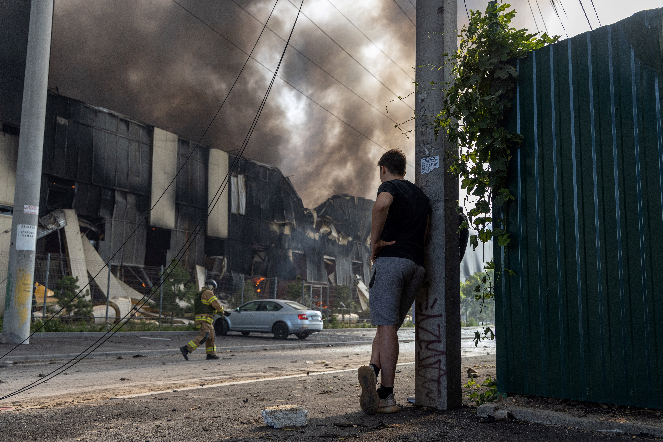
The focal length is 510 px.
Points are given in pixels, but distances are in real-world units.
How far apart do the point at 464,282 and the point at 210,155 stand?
3243 centimetres

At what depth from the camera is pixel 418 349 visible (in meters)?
3.93

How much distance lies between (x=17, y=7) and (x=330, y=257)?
1032 inches

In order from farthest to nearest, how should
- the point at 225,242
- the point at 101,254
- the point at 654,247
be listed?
the point at 225,242 > the point at 101,254 > the point at 654,247

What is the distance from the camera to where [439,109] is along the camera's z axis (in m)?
4.12

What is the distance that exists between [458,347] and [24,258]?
11.7 meters

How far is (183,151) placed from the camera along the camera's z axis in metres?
30.1

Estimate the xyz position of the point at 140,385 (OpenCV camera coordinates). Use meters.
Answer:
(-2.31, 1.99, 6.16)

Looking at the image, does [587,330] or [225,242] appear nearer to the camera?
[587,330]

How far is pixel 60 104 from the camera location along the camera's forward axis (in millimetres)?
24359

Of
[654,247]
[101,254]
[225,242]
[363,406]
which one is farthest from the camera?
[225,242]

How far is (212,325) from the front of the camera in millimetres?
10375

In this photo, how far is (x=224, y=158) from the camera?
32.5 m

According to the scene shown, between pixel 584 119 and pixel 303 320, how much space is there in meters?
15.2

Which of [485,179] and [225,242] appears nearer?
[485,179]

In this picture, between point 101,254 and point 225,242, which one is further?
point 225,242

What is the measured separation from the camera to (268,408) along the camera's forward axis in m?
3.33

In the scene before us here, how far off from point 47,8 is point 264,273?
77.2 ft

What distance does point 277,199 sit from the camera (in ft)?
119

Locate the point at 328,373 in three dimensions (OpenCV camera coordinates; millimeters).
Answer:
(-36, 2048, 6848)

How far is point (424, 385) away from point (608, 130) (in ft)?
7.04

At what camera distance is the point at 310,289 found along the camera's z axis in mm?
28500

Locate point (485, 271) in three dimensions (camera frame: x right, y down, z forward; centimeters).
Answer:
(110, 36, 364)
